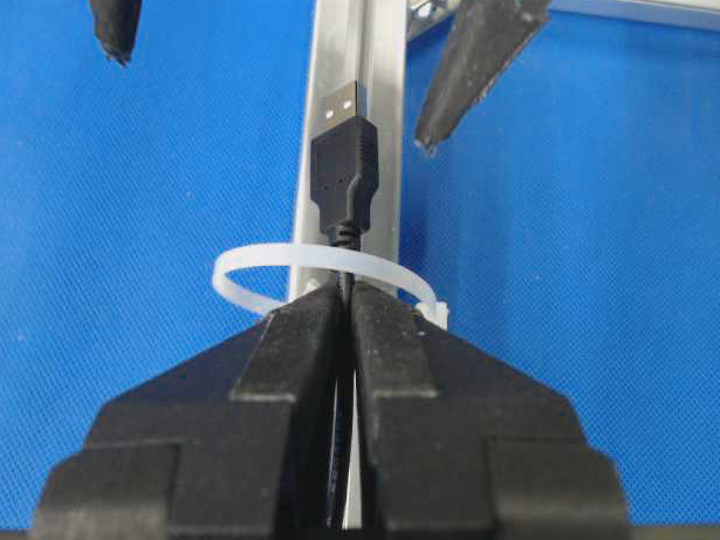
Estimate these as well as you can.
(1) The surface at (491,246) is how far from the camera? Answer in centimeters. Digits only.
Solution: 24.8
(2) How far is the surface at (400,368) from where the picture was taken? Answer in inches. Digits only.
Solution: 4.1
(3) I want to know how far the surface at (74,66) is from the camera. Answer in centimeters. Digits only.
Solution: 26.3
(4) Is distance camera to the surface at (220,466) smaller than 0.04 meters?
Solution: no
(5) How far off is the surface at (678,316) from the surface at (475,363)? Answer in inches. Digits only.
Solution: 6.4
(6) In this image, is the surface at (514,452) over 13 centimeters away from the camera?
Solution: no
